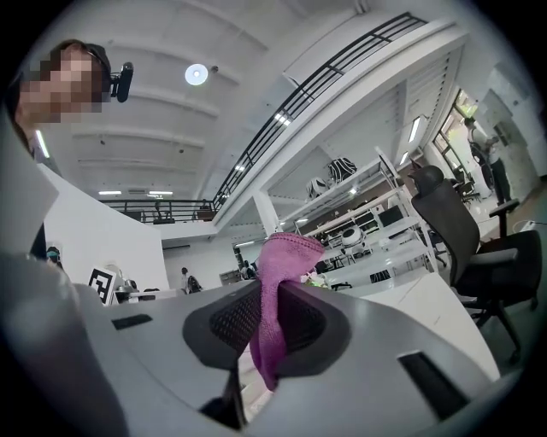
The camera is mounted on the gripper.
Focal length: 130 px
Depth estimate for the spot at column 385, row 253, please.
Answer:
~1.72 m
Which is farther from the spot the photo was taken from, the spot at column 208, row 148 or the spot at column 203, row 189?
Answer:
The spot at column 203, row 189
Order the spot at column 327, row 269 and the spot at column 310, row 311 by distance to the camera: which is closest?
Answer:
The spot at column 310, row 311
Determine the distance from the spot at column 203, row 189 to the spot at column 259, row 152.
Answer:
~3.72 m
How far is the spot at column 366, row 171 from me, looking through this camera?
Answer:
~1.39 m
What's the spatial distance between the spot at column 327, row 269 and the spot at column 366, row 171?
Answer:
~2.35 m
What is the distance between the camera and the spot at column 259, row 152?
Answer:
~2.82 m
